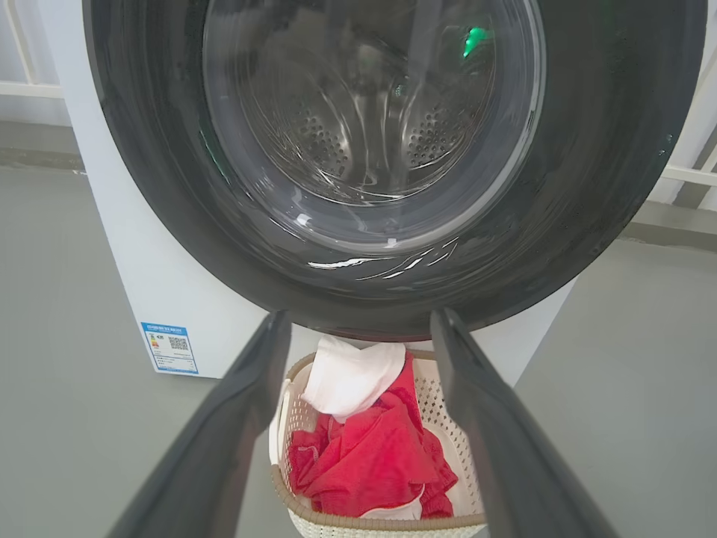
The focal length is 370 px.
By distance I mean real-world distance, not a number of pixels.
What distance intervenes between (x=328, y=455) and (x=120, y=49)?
47.9 centimetres

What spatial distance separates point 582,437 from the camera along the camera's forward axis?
0.61 m

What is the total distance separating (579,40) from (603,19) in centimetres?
2.2

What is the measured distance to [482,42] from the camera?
0.34m

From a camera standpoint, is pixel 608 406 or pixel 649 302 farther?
pixel 649 302

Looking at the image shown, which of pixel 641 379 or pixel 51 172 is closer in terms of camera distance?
pixel 641 379

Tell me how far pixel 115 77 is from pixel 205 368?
0.44 meters

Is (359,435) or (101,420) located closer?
(359,435)

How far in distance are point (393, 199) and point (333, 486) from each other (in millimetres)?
348

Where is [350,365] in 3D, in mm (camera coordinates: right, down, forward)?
(-9, 134, 508)

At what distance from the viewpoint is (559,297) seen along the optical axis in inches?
19.08

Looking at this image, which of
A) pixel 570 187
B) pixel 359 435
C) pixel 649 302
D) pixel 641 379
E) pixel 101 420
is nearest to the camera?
pixel 570 187

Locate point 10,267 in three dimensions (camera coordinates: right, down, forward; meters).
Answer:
(-0.816, -0.004, 0.821)

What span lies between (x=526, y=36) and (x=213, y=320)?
0.52 meters

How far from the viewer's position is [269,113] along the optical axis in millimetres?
405

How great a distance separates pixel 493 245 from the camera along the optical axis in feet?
1.30

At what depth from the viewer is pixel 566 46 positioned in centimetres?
30.2

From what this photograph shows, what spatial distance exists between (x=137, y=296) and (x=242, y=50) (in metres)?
0.36

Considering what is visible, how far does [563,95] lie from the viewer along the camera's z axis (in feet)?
1.05

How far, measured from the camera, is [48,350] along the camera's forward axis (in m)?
0.66

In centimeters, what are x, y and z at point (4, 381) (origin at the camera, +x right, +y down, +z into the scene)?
(-60.2, 19.2, 59.5)

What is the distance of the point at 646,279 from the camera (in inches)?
40.68

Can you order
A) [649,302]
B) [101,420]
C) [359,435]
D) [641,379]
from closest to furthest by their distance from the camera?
[359,435], [101,420], [641,379], [649,302]
